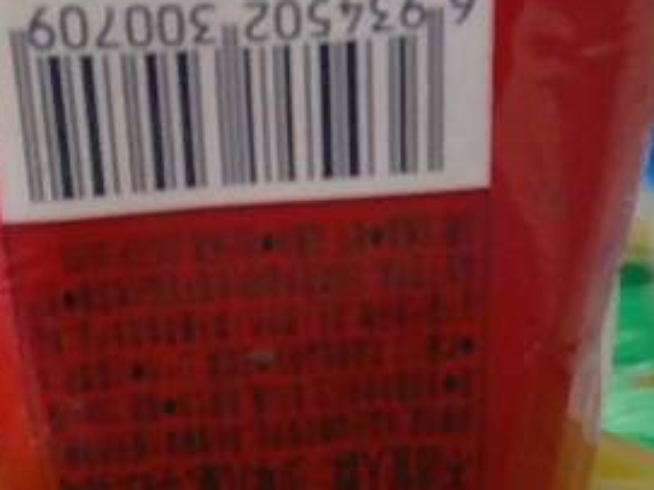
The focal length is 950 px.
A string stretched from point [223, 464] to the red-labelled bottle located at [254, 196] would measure 1.8 cm.
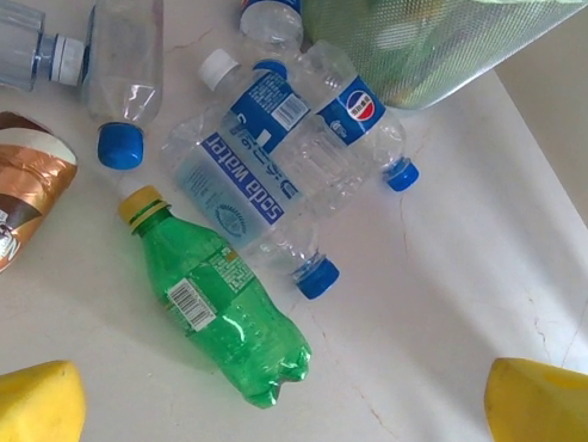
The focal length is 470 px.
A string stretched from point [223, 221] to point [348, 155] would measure 13.0 cm.
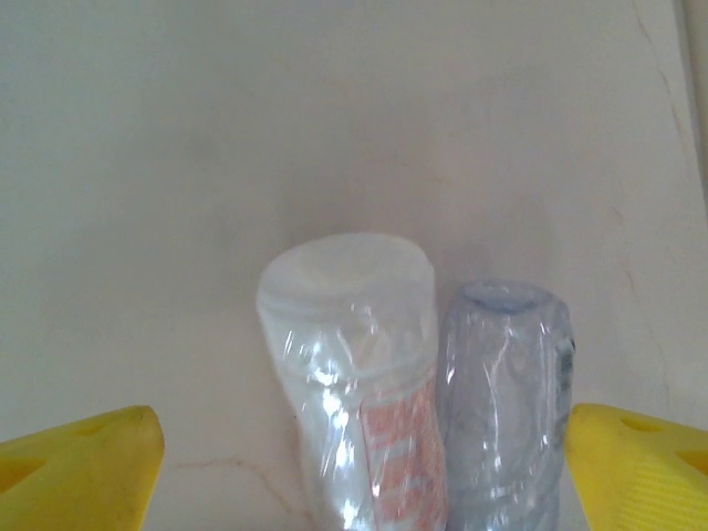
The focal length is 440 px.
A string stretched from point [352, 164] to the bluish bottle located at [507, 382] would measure 10.0 cm.
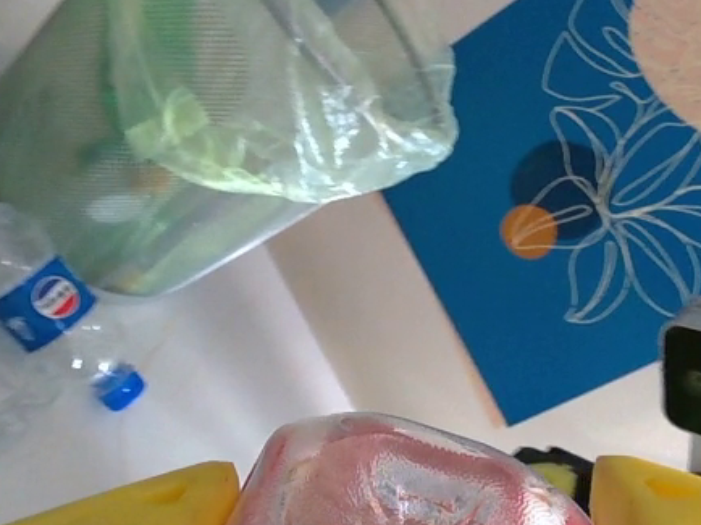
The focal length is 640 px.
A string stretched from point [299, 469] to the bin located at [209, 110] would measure 31.8 cm.
